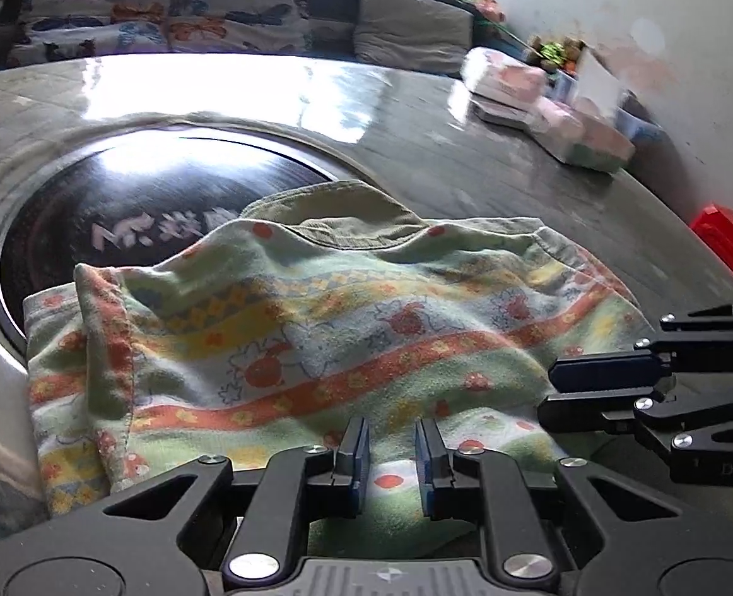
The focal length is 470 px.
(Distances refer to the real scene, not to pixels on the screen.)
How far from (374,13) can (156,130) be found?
1.869m

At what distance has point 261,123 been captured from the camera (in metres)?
0.368

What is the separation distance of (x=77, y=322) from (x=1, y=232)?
114 mm

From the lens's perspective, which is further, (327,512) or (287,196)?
(287,196)

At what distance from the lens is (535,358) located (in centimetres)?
21.8

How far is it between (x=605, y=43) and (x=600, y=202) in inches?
73.25

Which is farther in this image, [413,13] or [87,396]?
[413,13]

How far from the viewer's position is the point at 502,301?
23.9cm

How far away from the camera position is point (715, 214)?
3.869 ft

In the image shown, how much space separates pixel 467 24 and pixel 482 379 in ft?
7.573

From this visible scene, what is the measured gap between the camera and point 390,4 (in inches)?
70.45

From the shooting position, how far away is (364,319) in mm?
185

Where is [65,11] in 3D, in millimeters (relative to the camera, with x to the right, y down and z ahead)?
(-1081, -1022, 1170)

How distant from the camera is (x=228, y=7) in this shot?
1482mm

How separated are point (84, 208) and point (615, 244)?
428 millimetres

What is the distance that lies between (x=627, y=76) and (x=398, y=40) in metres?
1.030

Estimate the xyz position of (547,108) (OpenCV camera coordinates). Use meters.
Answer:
(0.221, -0.238, 0.517)

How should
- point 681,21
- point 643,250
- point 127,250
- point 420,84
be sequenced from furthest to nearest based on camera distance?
point 681,21 > point 420,84 > point 643,250 > point 127,250

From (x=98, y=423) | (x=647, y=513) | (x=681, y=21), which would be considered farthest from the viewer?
(x=681, y=21)

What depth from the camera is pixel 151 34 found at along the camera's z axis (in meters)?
1.337

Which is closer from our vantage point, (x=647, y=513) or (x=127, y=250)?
(x=647, y=513)

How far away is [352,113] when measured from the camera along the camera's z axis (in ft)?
1.428

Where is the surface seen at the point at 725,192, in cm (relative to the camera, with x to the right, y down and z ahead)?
(137.5, -42.7, 138.3)
